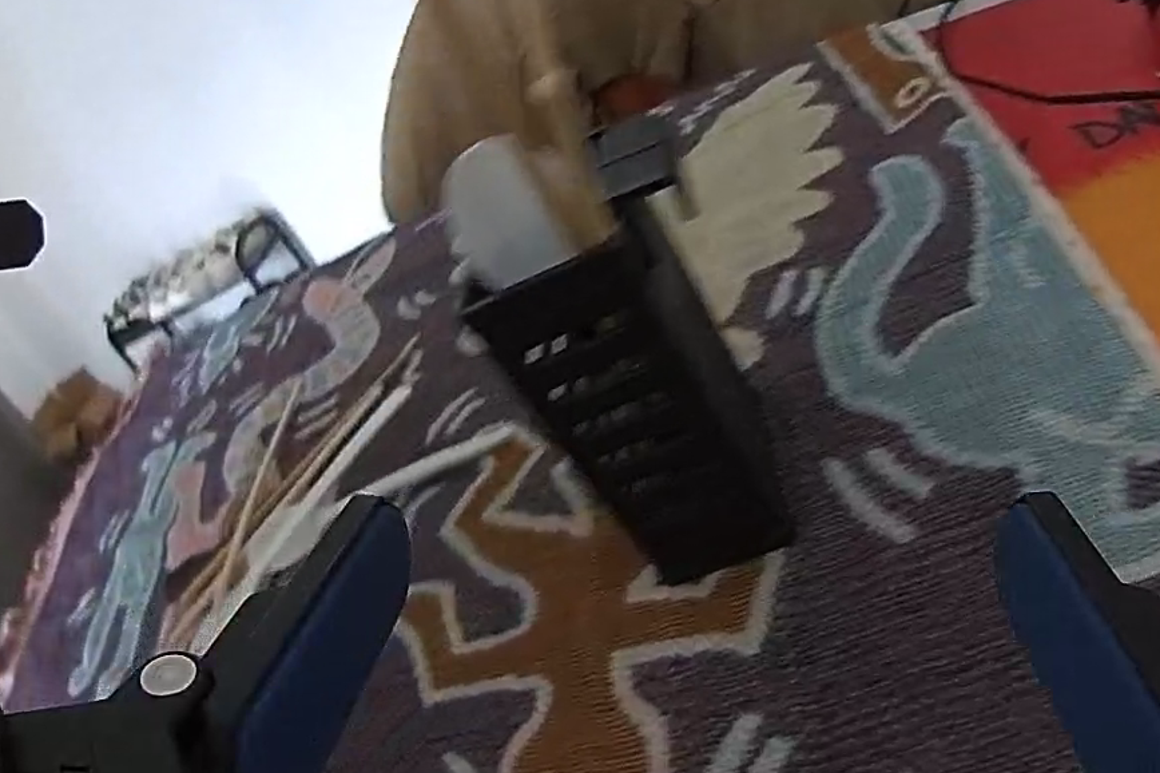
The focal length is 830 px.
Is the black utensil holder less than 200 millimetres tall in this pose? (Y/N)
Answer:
Y
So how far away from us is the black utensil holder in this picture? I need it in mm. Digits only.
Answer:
201
